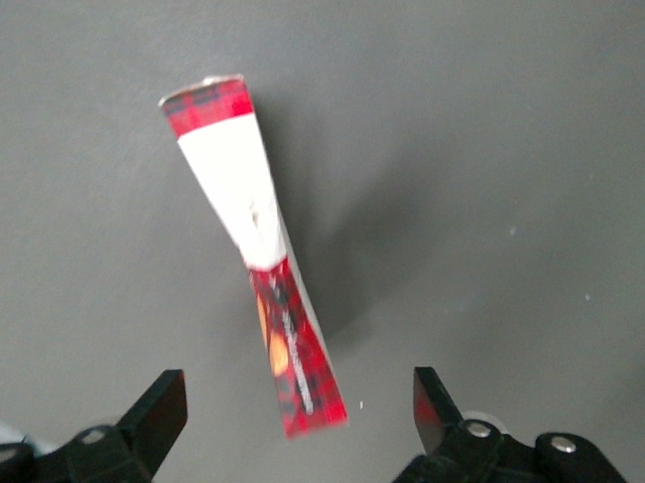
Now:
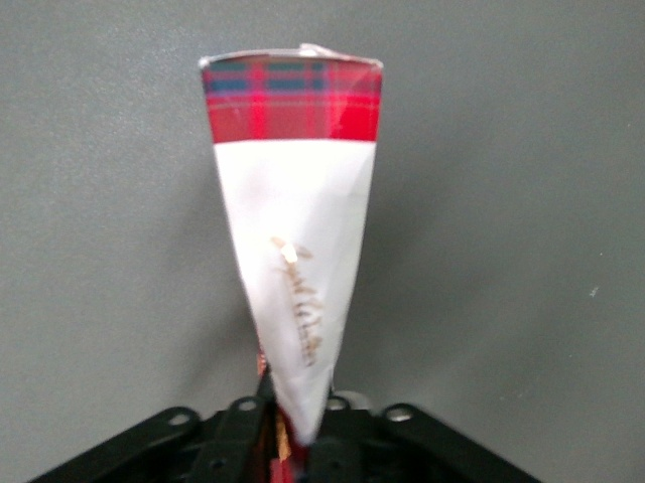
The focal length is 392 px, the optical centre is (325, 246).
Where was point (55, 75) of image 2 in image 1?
[136, 87]
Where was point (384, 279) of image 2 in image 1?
[353, 220]
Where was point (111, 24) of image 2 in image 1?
[169, 53]
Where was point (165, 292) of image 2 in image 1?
[205, 227]
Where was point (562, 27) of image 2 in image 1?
[473, 39]
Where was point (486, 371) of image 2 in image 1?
[433, 290]
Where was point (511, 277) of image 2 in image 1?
[448, 219]
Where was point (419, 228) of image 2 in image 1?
[377, 184]
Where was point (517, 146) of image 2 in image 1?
[446, 124]
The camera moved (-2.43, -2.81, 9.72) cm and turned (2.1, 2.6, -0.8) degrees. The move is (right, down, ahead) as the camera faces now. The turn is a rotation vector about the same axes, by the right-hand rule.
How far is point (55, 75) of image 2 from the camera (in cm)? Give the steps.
In image 1: (136, 87)
Lens distortion: small
Without the rotation = (136, 87) rotated by (-2.1, -2.6, 0.8) degrees = (119, 97)
Disparity in x = 119 - 55 = 64 px
Pixels from centre = 119 - 325 = -206 px
Depth = (focal length * move right - pixels from centre * move ahead) / disparity = (392 * (-2.43) - (-206) * 9.72) / 64 = (-952.56 - (-2002.32)) / 64 = 1049.76 / 64 = 16.4 cm
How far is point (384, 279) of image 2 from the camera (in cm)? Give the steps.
In image 1: (353, 220)
Lens distortion: small
Without the rotation = (353, 220) rotated by (-2.1, -2.6, 0.8) degrees = (335, 235)
Disparity in x = 335 - 384 = -49 px
Pixels from centre = 335 - 325 = 10 px
Depth = (focal length * move right - pixels from centre * move ahead) / disparity = (392 * (-2.43) - 10 * 9.72) / (-49) = (-952.56 - 97.2) / (-49) = -1049.76 / (-49) = 21.4 cm
